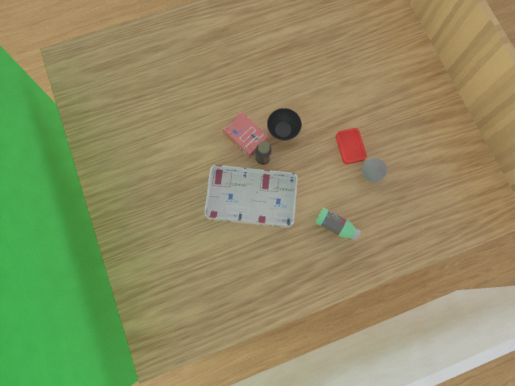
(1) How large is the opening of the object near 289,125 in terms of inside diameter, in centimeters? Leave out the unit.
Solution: 9
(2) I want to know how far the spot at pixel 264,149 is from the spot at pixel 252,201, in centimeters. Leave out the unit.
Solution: 15
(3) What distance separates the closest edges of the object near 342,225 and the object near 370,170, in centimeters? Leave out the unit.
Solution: 12
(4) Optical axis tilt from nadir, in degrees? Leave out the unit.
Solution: 15
